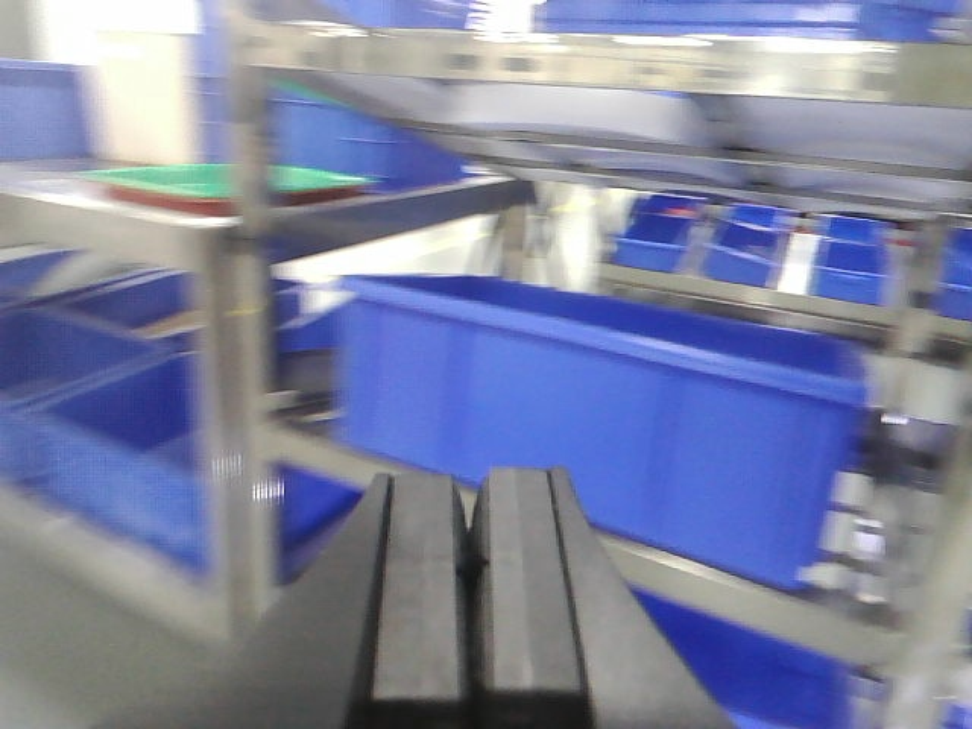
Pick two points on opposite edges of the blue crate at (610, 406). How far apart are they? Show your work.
Physical size ≈ 44.5 cm
Edges: (344, 330), (836, 471)
Apparent size = √((836 - 344)² + (471 - 330)²) = 512 px
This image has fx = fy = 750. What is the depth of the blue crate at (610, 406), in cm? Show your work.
Distance from the camera = focal length · physical size / apparent size = 750 · 44.5 / 512 = 65.2 cm
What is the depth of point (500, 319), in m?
0.652
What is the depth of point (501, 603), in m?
0.083
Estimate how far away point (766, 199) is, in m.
1.056
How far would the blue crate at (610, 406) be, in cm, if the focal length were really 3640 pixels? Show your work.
Distance from the camera = focal length · physical size / apparent size = 3640 · 44.5 / 512 = 316.4 cm
